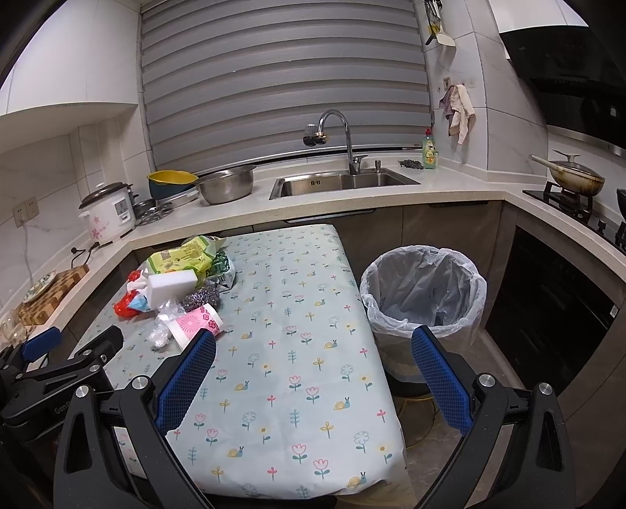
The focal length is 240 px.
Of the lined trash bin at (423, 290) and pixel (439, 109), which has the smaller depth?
the lined trash bin at (423, 290)

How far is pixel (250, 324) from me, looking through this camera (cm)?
39.2 centimetres

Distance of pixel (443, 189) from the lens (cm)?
75.3 centimetres

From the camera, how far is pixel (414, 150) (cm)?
124.4 centimetres

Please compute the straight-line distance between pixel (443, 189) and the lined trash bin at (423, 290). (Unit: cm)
42.9 centimetres

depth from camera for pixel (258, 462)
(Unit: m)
0.190 metres

